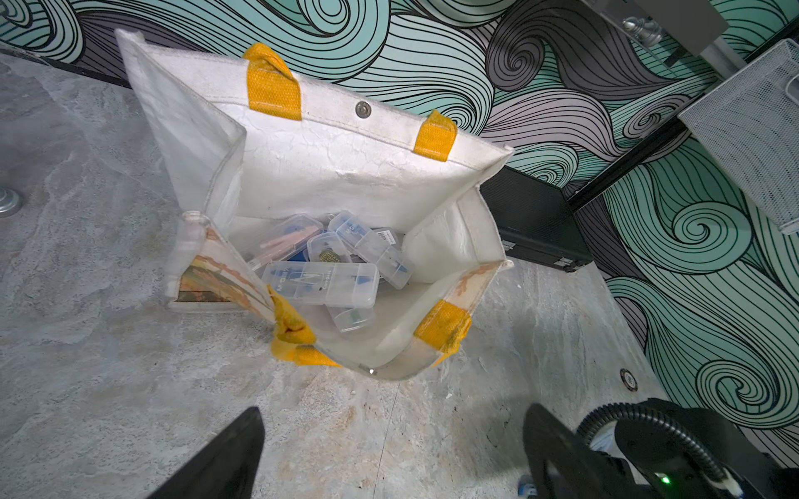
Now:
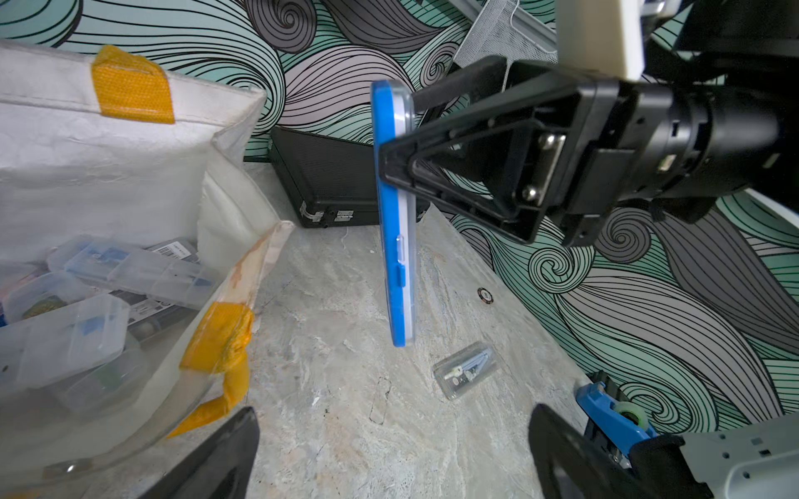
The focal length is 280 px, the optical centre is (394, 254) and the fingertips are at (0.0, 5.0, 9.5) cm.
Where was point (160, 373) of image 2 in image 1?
[396, 331]
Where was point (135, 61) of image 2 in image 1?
[445, 121]
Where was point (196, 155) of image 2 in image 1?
[443, 183]
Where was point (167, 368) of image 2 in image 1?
[401, 330]
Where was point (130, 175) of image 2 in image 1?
[399, 186]
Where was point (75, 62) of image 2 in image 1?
[416, 120]
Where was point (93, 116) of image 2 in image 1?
[407, 152]
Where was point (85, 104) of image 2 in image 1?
[408, 145]
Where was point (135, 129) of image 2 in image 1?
[422, 162]
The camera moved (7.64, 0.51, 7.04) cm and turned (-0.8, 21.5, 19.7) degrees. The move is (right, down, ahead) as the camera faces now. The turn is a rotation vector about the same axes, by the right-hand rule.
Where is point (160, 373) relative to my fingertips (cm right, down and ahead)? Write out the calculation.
Match in image 1: (396, 331)
Lens distortion: small
With the camera's turn undone = (396, 331) rotated by (0.8, -21.5, -19.7) degrees = (316, 344)
Parallax in x = 316 - 160 = 156 px
Pixels from centre = 316 - 394 = -78 px
Depth = (focal length * move right - pixels from centre * move ahead) / parallax = (280 * 7.64 - (-78) * 7.04) / 156 = (2139.2 - (-549.12)) / 156 = 2688.32 / 156 = 17.2 cm
Right of the camera: about -14.4 cm
Down from the camera: about 6.8 cm
From the fingertips = (right, down, depth) - fingertips = (-14.4, 6.8, 17.2) - (0.0, 5.0, 9.5) = (-14.4, 1.8, 7.7) cm
Would closing now pinch that exact spot? no
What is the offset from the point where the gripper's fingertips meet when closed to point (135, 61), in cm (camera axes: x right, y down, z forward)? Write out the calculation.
Match in image 1: (445, 121)
Lens distortion: small
With the camera's turn undone = (445, 121) rotated by (0.8, -21.5, -19.7) degrees = (290, 120)
Parallax in x = 290 - 135 = 155 px
Pixels from centre = 290 - 394 = -104 px
Depth = (focal length * move right - pixels from centre * move ahead) / parallax = (280 * 7.64 - (-104) * 7.04) / 155 = (2139.2 - (-732.16)) / 155 = 2871.36 / 155 = 18.5 cm
Right of the camera: about -17.1 cm
Down from the camera: about -12.0 cm
From the fingertips = (right, down, depth) - fingertips = (-17.1, -12.0, 18.5) - (0.0, 5.0, 9.5) = (-17.1, -17.0, 9.0) cm
Would closing now pinch that exact spot? no
